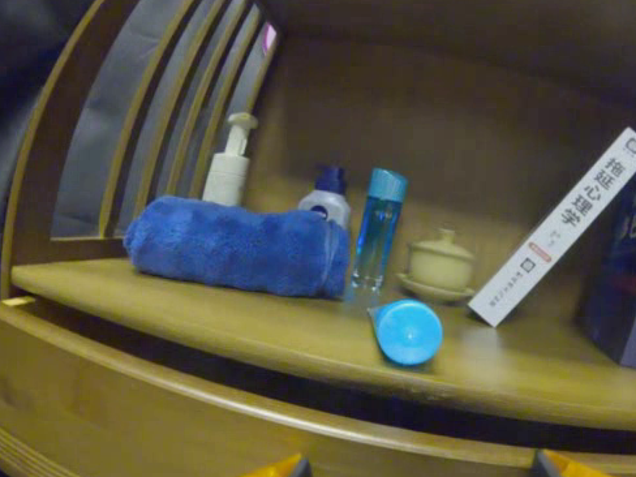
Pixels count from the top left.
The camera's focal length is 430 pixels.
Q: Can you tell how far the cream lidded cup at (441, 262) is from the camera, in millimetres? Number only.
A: 401
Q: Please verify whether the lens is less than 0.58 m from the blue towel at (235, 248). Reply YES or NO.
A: YES
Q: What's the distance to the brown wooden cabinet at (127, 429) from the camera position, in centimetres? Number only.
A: 15.0
